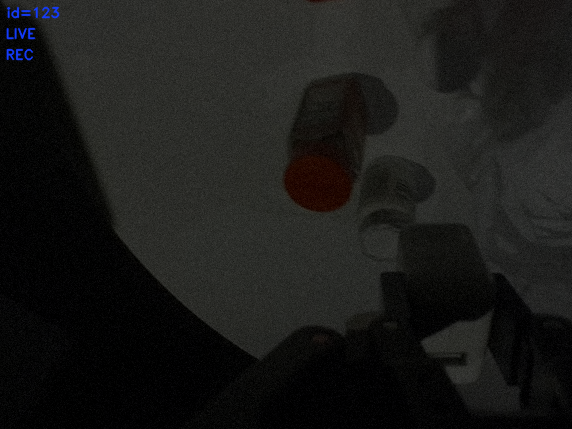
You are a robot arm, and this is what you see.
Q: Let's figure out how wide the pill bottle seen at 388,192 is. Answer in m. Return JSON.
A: {"value_m": 0.043}
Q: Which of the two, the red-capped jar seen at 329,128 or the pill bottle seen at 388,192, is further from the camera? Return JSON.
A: {"value": "pill bottle"}
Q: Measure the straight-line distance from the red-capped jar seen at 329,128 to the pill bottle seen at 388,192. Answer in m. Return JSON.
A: {"value_m": 0.084}
